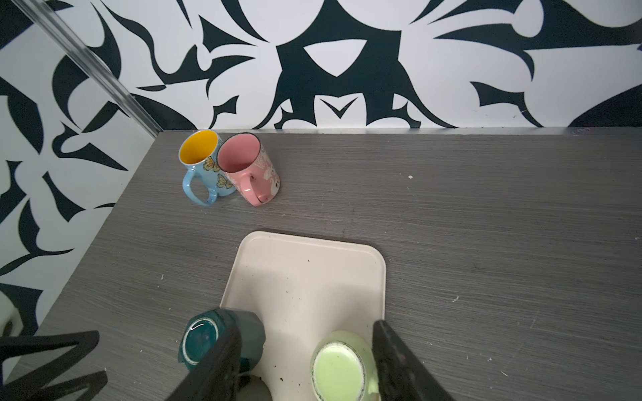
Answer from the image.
Q: If an editor dragged the two together until they overlapped, respecting occlusion by depth, which of the light green ceramic mug @ (342, 364) or the teal handle would get covered?
A: The teal handle
Q: Which way would a fan aimed from the light green ceramic mug @ (342, 364) at the teal handle push the air, right or left as seen by the camera?
A: Left
Q: If someone behind the camera can't find the teal handle, should I say check to the right or left of the light green ceramic mug @ (342, 364)?
A: Left
Q: Moving the light green ceramic mug @ (342, 364) and the teal handle only sideways so that one eclipses the other as seen from the camera, which does the eclipsing, the teal handle or the light green ceramic mug @ (342, 364)?
A: The light green ceramic mug
